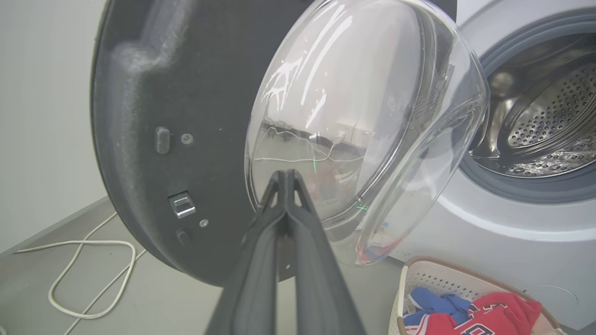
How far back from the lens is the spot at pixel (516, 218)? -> Maybe 46.7 centimeters.
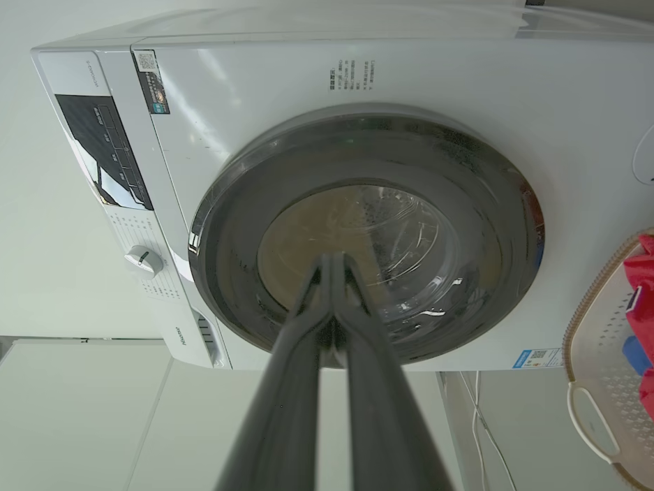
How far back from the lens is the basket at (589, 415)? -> Maybe 48.5 centimeters.
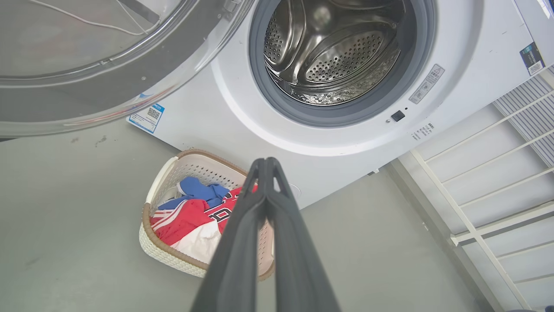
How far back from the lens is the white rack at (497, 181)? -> Maybe 139.1 centimeters.
